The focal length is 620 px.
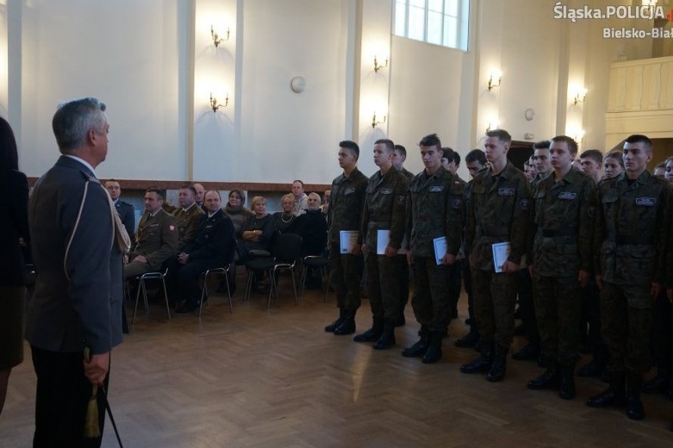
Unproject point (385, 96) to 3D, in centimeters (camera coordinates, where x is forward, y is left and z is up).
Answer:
(1051, -84, 217)

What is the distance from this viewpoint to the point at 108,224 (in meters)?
2.05

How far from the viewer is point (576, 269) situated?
160 inches

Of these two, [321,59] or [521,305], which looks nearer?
[521,305]

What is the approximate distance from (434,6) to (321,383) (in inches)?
356

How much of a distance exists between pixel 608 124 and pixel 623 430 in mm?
11408

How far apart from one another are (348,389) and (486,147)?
2015 mm

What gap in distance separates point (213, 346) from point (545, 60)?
34.5 ft

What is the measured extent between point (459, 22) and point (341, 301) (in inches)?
317

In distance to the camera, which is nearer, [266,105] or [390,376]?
[390,376]

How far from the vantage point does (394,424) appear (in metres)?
3.57

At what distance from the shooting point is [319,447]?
10.6 feet

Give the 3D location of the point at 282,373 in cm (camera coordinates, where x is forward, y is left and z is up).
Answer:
(448, 39, -108)

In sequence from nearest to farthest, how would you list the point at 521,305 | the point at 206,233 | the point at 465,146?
the point at 521,305
the point at 206,233
the point at 465,146

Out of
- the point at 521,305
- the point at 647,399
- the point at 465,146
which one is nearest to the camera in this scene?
the point at 647,399

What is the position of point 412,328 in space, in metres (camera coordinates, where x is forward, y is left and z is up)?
(5.97, -0.73, -1.01)

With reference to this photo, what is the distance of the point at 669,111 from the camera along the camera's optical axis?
40.6ft

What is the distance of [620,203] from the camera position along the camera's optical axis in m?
3.83

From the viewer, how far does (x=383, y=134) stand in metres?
10.5

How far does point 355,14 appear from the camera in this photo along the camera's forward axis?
33.6 ft

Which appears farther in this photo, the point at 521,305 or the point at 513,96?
the point at 513,96

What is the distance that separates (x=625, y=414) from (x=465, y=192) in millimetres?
1957

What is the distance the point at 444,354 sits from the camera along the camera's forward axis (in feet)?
16.8
